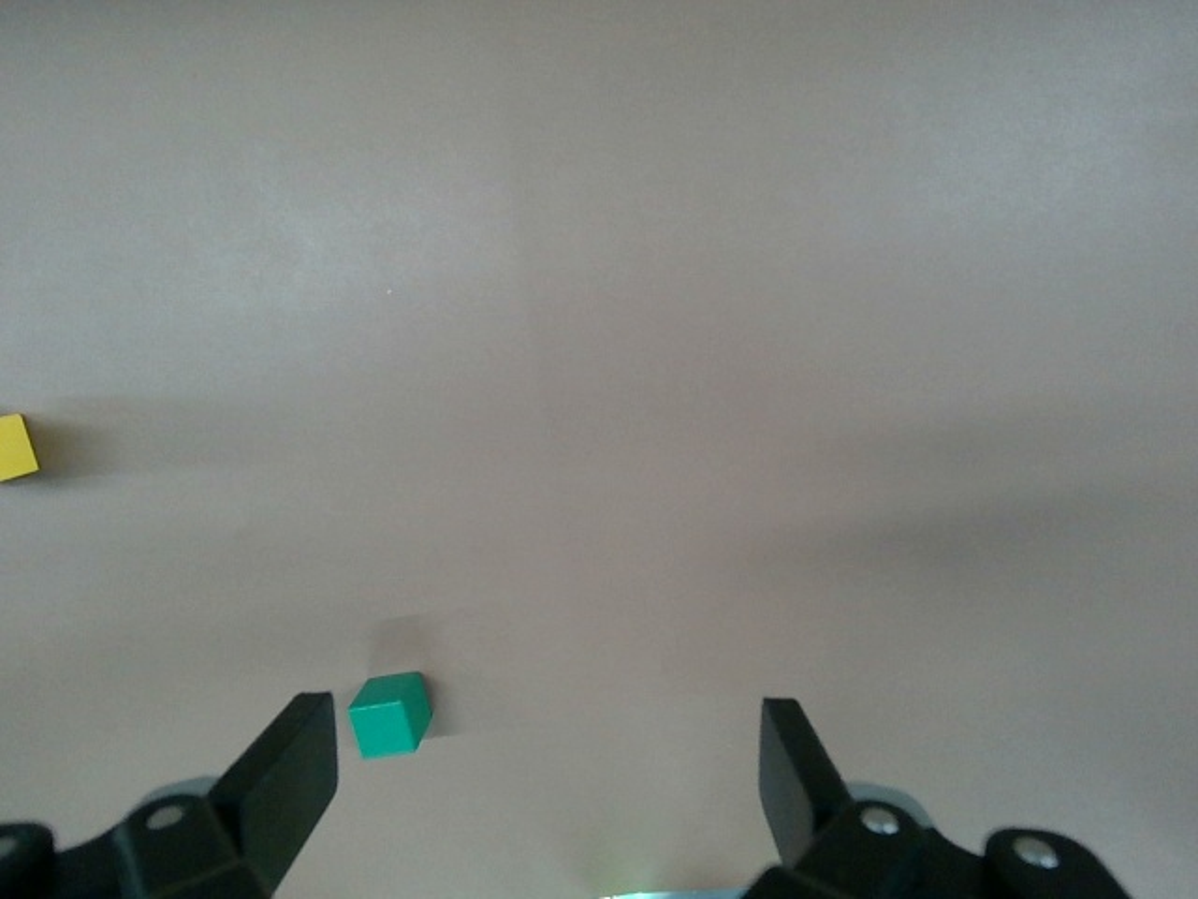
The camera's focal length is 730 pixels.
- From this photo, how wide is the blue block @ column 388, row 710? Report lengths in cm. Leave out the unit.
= 6.5
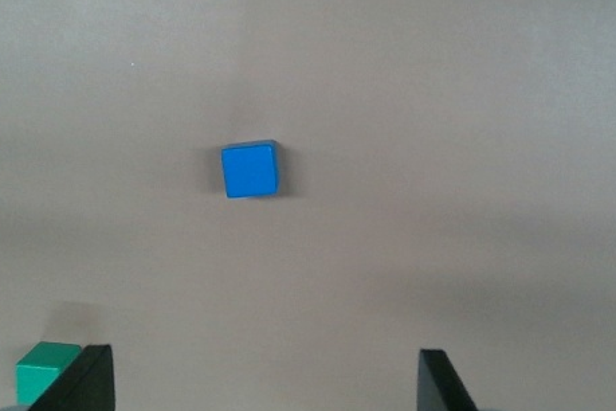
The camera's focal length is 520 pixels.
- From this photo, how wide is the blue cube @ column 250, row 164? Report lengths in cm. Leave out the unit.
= 5.5
